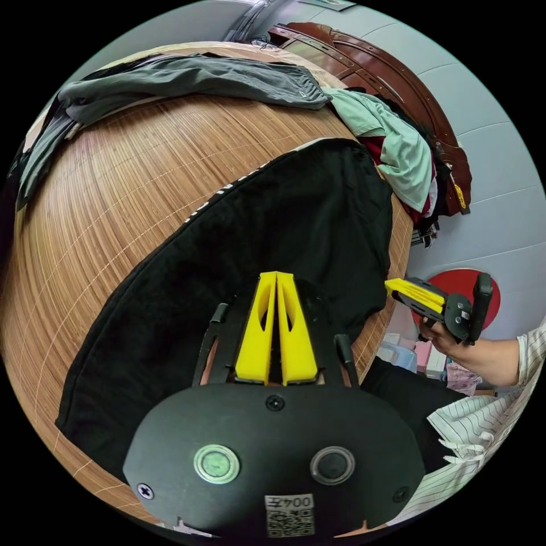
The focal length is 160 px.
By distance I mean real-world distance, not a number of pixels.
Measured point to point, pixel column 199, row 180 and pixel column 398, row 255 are 39.7 cm apart.
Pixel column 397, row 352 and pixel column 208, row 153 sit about 79.0 cm from each other.
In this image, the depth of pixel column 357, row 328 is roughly 17.9 cm.
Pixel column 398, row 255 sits 29.9 cm from the camera.
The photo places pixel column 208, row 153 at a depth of 13.4 cm.
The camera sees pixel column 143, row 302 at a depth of 8.3 cm.
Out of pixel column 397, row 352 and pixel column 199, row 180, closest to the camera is pixel column 199, row 180.
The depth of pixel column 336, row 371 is 6.0 cm.
